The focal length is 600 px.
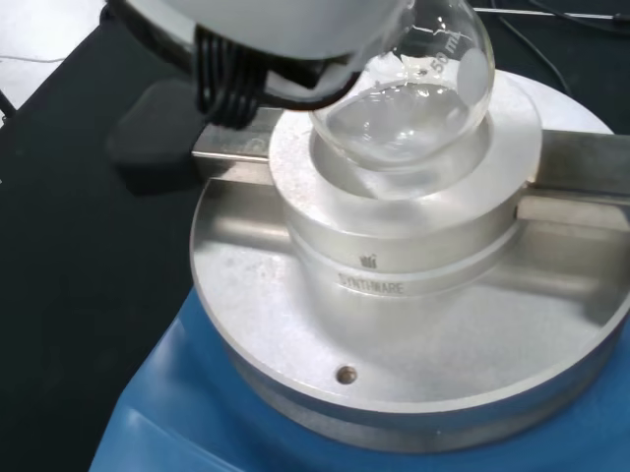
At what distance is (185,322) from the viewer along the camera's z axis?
0.22 metres

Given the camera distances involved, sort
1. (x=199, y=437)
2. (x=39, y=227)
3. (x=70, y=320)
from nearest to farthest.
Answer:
(x=199, y=437)
(x=70, y=320)
(x=39, y=227)

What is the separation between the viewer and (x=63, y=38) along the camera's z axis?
174.6cm

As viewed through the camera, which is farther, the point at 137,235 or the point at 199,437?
the point at 137,235

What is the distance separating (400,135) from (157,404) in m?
0.12

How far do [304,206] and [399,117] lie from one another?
35 millimetres

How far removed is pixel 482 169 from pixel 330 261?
4.9 cm

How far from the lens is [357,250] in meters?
0.16

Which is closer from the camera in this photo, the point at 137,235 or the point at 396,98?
the point at 396,98

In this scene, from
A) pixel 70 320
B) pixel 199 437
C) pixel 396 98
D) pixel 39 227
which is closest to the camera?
pixel 396 98

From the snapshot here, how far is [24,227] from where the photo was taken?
35.0 cm

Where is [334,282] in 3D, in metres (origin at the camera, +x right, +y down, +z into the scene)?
(0.005, 0.014, 0.177)

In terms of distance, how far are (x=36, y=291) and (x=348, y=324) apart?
0.708ft

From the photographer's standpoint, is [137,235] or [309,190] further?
[137,235]

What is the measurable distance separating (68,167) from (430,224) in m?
0.29

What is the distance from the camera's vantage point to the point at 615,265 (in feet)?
0.55

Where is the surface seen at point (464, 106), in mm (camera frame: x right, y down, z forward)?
(37, -33, 154)

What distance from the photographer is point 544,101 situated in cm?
20.7

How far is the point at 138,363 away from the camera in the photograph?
28.1cm

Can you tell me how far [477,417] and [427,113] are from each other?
79 millimetres

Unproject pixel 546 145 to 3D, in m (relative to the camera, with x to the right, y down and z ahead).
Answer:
(0.064, -0.026, 0.169)

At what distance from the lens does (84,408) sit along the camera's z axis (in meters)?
0.27

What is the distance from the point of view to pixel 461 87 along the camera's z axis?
15.2 centimetres
